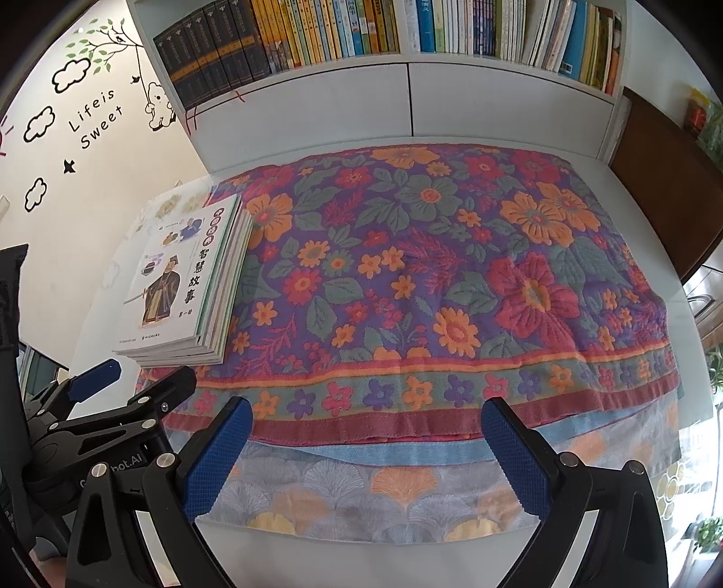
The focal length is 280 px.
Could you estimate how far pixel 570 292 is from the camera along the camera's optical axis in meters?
0.267

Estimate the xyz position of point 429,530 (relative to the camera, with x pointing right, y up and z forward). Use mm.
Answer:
(58, -186, 191)

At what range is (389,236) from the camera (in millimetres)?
337

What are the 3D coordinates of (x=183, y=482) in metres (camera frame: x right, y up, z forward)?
(-0.051, -0.045, 0.056)

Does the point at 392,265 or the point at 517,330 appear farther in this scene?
the point at 392,265

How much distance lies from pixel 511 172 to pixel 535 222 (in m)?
0.130

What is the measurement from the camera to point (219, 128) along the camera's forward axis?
17.60 inches

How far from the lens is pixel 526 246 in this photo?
30.4 centimetres

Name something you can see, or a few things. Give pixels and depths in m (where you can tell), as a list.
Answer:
- floral cloth (429,289): 0.295 m
- bookshelf (388,32)

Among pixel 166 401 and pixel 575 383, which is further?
pixel 575 383

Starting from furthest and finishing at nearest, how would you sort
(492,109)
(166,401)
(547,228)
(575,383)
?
(492,109) > (547,228) > (575,383) > (166,401)

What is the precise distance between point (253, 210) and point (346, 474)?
405 millimetres

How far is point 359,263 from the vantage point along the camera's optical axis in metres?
0.325

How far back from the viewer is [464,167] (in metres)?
0.397

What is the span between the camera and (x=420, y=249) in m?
0.322

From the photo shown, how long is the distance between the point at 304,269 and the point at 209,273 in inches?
4.53

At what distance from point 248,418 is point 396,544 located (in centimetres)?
19.5

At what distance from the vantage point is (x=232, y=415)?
0.306 feet
